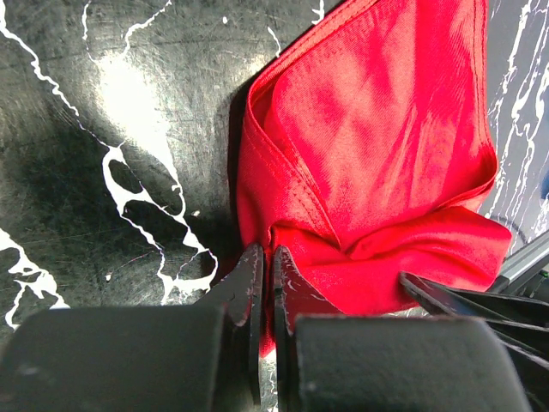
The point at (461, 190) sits 239 millimetres from the camera.
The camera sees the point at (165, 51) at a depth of 107 millimetres.
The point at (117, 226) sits 118 millimetres from the camera.
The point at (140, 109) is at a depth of 109 millimetres.
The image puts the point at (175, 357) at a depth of 32 millimetres.
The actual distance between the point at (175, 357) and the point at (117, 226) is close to 97 millimetres.
